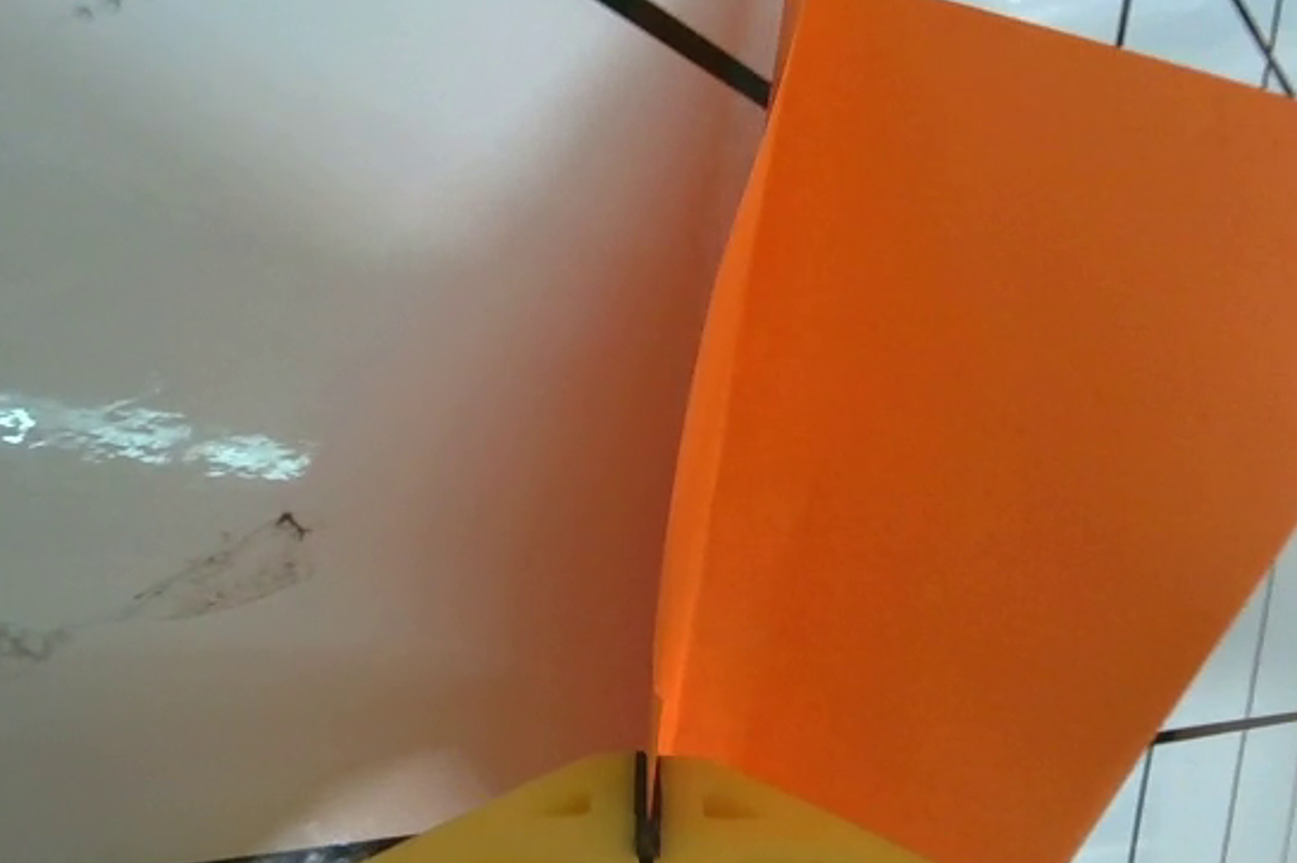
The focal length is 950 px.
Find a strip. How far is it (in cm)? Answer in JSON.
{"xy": [721, 60], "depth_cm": 12.2}
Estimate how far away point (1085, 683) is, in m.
0.100
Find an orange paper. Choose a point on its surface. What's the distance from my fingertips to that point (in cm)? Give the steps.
Where the fingertips would meet: at (648, 804), depth ≈ 9.4 cm
Orange paper: at (1055, 337), depth ≈ 9.9 cm
Forward = object depth − fingertip depth = 9.9 − 9.4 = 0.5 cm
Right of the fingertips ≈ 4.3 cm
Down from the fingertips ≈ -4.7 cm
Distance = √(forward² + right² + down²) = √(0.5² + 4.3² + (-4.7)²) = 6.4 cm
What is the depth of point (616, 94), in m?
0.111
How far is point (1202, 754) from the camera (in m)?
0.303
